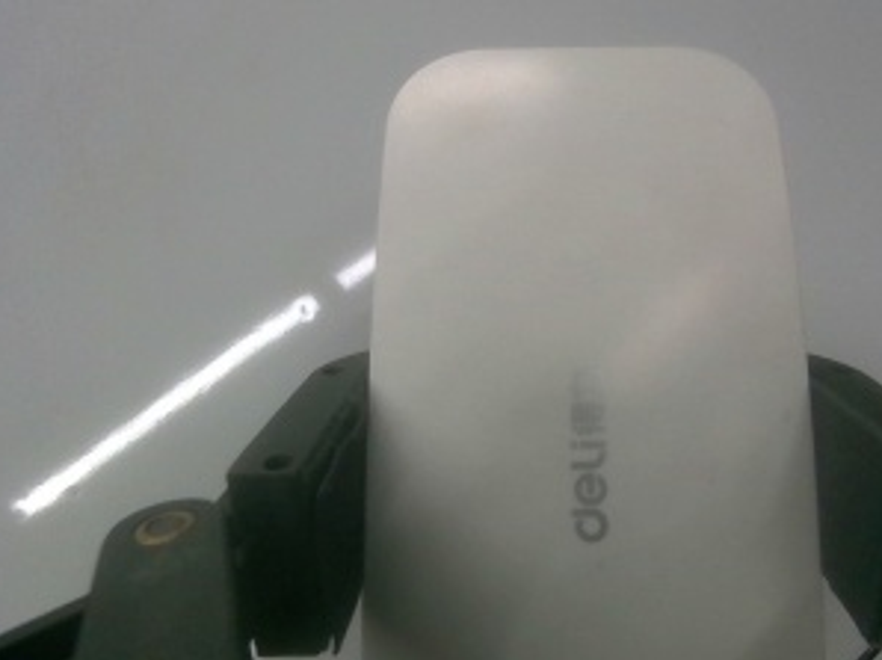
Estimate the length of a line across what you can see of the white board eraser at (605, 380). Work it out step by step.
Real span ≈ 6.0 cm
Endpoints: (371, 380), (806, 380)
Span in pixels = 806 − 371 = 435 px
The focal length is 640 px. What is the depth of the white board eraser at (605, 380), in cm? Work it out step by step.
Depth = focal length × real span / span in pixels = 640 × 6.0 / 435 = 8.8 cm
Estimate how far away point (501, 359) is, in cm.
8.9
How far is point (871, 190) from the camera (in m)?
0.199
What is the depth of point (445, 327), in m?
0.091
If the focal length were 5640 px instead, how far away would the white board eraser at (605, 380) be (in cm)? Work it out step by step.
Depth = focal length × real span / span in pixels = 5640 × 6.0 / 435 = 77.8 cm
